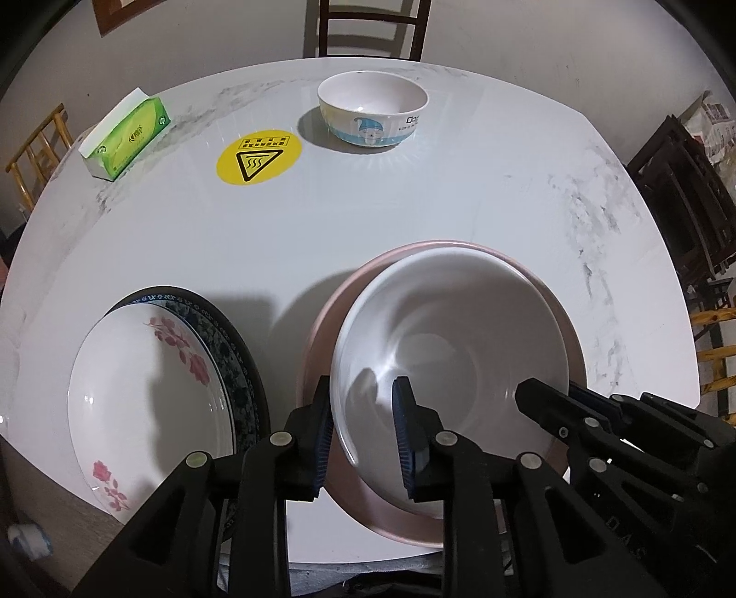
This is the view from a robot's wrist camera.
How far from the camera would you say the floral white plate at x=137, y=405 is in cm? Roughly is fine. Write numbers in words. sixteen centimetres
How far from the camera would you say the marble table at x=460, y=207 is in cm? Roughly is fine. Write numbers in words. twenty-five centimetres
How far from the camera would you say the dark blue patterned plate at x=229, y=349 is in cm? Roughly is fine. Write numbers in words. seventeen centimetres
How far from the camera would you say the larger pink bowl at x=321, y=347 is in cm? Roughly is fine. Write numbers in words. twelve centimetres
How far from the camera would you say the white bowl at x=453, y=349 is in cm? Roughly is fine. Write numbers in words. sixteen centimetres
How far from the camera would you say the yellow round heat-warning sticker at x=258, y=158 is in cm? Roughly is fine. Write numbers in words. twenty-six centimetres
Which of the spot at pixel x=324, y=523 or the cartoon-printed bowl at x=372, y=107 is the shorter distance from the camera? the spot at pixel x=324, y=523
